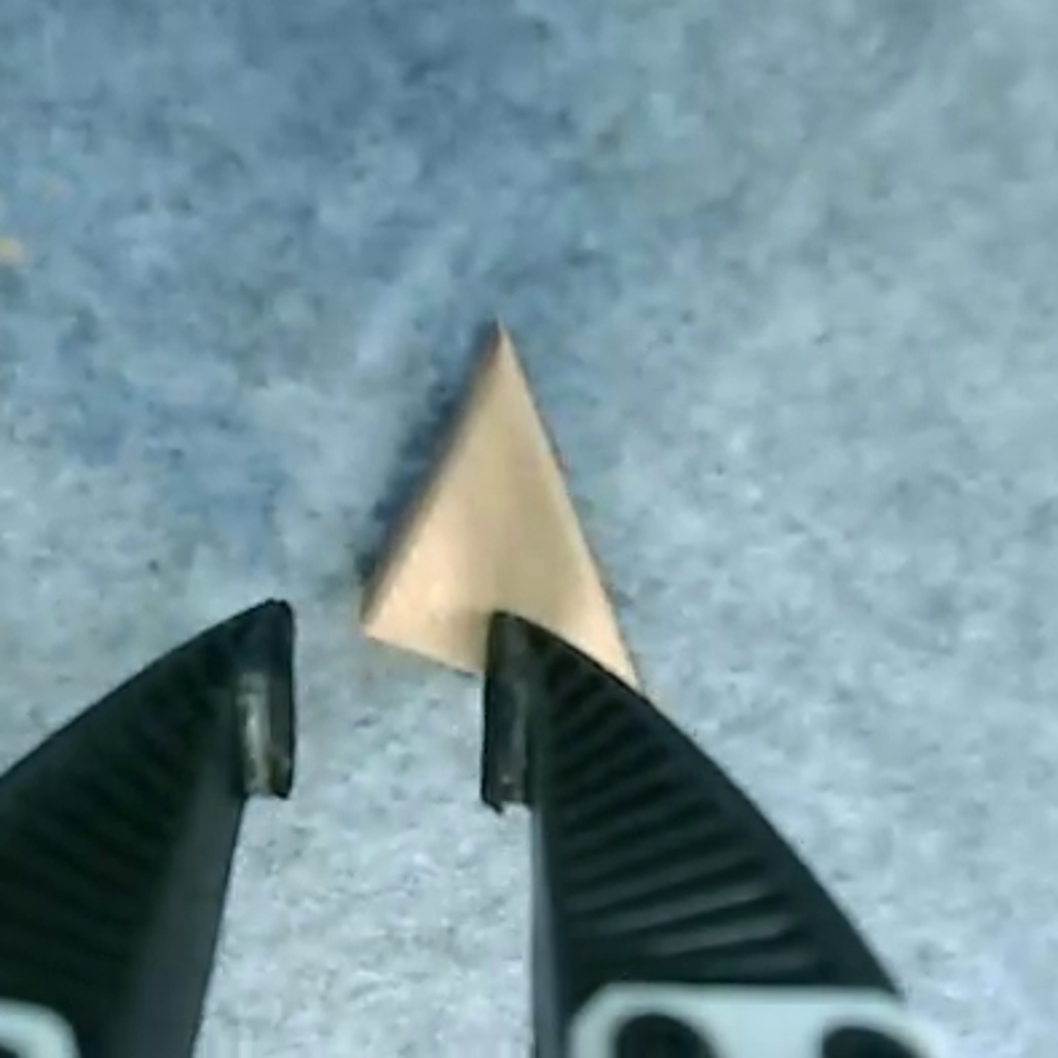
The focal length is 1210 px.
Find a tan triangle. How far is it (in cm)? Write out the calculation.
Location: (491, 520)
Edge pixels: (368, 579), (571, 502)
Apparent span = √((571 - 368)² + (579 - 502)²) = 217 px
Actual span ≈ 2.3 cm
Distance from the camera = focal length · actual span / apparent span = 1210 · 2.3 / 217 = 12.8 cm
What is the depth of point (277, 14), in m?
0.103
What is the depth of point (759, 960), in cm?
8.0
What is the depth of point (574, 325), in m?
0.113
